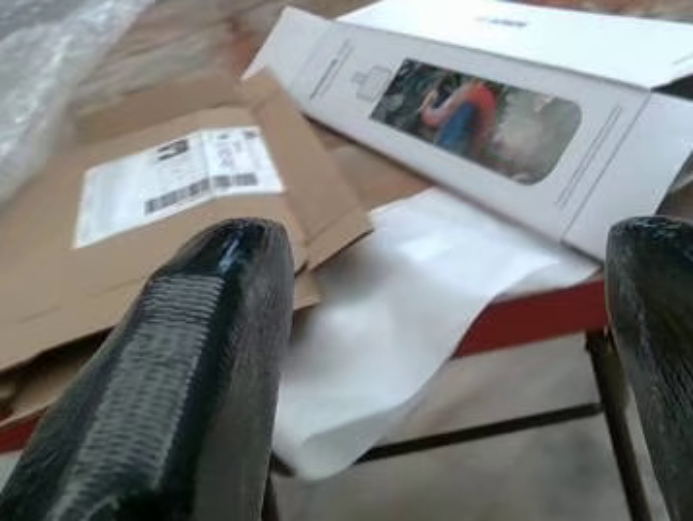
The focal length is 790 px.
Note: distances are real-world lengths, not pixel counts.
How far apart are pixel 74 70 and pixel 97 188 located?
8.6 cm

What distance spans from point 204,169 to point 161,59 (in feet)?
1.203

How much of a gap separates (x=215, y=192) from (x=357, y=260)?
0.096 m

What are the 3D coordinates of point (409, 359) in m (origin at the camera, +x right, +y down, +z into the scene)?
(0.018, 0.028, 0.233)

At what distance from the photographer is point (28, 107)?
1.367 feet

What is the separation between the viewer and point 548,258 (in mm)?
246

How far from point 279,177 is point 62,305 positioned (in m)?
0.110

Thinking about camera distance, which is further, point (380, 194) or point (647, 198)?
point (380, 194)

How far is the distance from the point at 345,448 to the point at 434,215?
0.104 metres

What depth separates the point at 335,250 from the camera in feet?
0.895

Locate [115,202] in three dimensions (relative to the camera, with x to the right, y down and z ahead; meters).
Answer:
(-0.106, -0.027, 0.367)

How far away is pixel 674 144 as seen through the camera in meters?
0.233

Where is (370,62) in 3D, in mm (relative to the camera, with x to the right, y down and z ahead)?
(12, -103, 402)

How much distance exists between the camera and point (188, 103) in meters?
0.501

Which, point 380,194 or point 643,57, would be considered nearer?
point 643,57

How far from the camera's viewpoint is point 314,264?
0.273 meters

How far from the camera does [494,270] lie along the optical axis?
9.65 inches

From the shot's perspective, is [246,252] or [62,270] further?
[62,270]

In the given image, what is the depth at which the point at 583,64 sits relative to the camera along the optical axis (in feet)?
0.922

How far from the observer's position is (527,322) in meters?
0.239

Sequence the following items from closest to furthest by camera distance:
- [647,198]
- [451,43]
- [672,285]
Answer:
[672,285], [647,198], [451,43]

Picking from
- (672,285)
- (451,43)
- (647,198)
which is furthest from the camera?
(451,43)

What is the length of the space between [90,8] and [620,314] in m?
0.420
